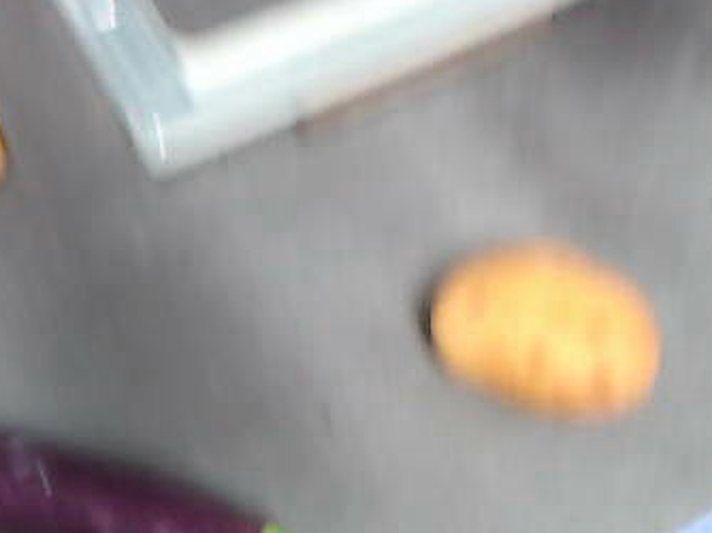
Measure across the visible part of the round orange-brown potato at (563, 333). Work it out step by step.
Physical size ≈ 9.7 cm
Endpoints: (440, 283), (655, 372)
Size in pixels = √((655 − 440)² + (372 − 283)²) = 233 px
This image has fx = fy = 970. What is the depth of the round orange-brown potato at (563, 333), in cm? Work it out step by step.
Depth = focal length × physical size ÷ size in pixels = 970 × 9.7 ÷ 233 = 40.4 cm
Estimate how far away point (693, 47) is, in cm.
48.4
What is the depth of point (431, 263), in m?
0.439
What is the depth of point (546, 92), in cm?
47.2
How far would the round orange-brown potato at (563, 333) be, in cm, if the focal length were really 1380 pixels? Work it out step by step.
Depth = focal length × physical size ÷ size in pixels = 1380 × 9.7 ÷ 233 = 57.5 cm
